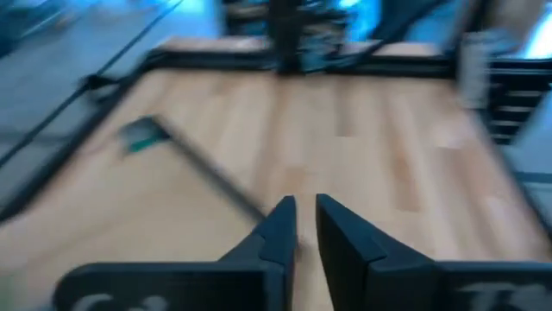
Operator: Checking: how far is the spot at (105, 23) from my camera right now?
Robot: 310.3cm
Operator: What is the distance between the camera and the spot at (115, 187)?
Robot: 43.7cm
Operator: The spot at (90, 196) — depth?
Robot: 42.5cm
